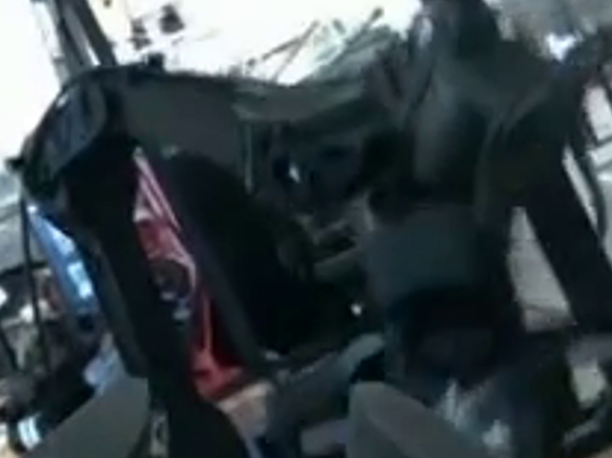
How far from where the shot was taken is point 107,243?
708 mm

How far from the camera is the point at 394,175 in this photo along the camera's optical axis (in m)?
0.505

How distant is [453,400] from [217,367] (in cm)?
177.6

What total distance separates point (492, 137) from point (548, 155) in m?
0.033

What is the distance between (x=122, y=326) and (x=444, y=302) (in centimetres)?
34.5

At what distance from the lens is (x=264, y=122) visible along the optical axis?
0.565 metres

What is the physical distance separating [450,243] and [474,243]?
0.035 ft

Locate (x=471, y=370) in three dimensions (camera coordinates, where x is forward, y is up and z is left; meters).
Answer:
(0.441, -0.064, -0.073)

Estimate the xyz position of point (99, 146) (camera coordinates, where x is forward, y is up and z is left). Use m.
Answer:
(0.655, 0.057, 0.145)

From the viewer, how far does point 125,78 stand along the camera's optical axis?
64.5cm

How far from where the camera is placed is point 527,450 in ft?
1.415

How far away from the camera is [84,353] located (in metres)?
2.109

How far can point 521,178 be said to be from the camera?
18.58 inches

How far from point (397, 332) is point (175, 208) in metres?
1.670

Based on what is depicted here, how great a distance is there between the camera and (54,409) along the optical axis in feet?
6.307

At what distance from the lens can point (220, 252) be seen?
2119mm

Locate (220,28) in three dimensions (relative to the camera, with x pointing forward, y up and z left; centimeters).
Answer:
(535.4, 111.1, 49.1)
